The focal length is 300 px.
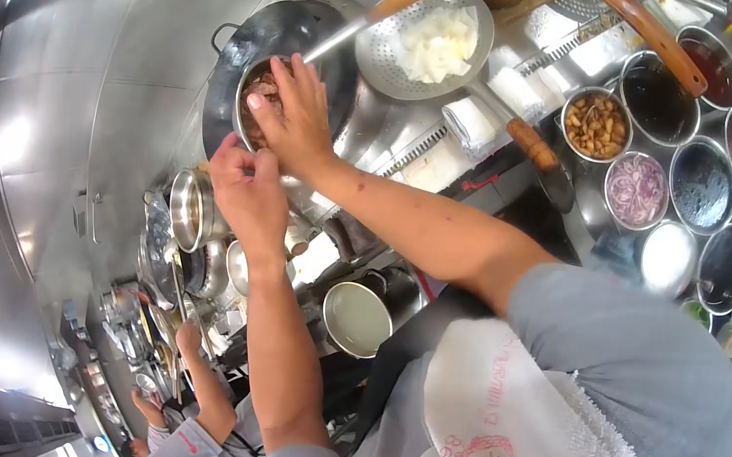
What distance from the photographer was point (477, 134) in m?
0.435

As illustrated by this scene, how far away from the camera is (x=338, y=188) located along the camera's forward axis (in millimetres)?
325

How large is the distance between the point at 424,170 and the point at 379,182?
0.274 metres

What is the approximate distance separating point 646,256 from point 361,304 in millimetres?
792

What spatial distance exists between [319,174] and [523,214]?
1.190 metres

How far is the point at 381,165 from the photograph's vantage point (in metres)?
0.691

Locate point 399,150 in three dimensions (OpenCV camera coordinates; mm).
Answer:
(73, -174, 657)

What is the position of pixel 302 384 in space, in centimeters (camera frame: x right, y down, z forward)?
(-7.6, 17.7, 30.7)

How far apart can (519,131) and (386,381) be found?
1.196 feet

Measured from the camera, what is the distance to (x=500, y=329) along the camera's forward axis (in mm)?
189

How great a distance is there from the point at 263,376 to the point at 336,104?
1.719 feet

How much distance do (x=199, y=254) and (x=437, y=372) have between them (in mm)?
1034

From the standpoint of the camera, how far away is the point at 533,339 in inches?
6.80

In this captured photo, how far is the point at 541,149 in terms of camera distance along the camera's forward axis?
13.32 inches

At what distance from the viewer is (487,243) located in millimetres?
273

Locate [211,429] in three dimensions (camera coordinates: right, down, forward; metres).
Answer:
(-0.404, 0.495, 0.562)

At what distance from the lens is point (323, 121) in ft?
1.127

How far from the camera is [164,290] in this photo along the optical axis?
1129 millimetres
